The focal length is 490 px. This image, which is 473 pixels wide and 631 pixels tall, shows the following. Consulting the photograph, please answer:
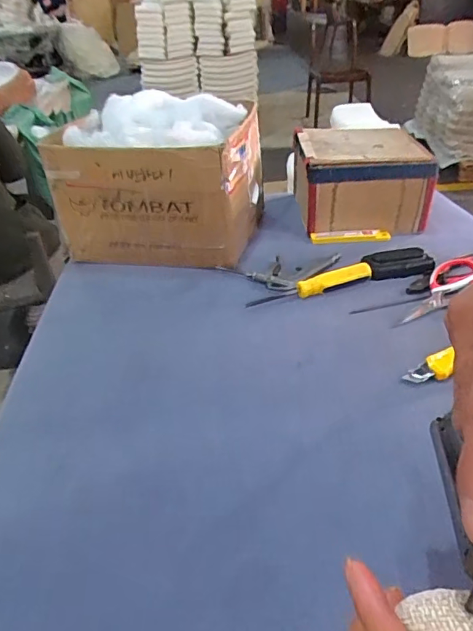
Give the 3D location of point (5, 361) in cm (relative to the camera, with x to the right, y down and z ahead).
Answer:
(-97.7, 19.6, 206.6)

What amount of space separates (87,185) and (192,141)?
0.186 metres

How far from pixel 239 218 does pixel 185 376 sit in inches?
11.96

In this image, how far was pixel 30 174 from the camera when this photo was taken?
167.1cm

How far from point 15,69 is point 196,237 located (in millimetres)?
2006

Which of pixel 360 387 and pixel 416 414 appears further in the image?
pixel 360 387

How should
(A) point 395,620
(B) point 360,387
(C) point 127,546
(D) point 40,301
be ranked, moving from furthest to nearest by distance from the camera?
(D) point 40,301
(B) point 360,387
(C) point 127,546
(A) point 395,620

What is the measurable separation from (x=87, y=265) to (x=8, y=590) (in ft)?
1.774

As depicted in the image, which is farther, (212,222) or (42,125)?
(42,125)

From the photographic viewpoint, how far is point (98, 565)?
1.345ft

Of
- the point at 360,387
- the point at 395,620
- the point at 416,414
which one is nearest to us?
the point at 395,620

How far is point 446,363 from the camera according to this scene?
558 millimetres

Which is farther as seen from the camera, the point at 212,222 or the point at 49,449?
the point at 212,222

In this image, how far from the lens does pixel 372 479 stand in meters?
0.443

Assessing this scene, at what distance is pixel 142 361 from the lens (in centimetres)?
62.3

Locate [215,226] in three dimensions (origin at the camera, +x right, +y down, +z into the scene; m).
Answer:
(-0.032, -0.135, 0.739)

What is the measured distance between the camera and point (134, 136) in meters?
0.665

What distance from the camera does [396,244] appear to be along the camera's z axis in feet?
2.726

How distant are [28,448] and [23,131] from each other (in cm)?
176.5

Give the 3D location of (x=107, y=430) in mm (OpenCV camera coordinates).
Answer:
(-141, 127, 536)

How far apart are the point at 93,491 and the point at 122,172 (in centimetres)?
44.8

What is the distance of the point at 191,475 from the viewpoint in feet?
1.575

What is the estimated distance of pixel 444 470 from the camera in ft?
1.120
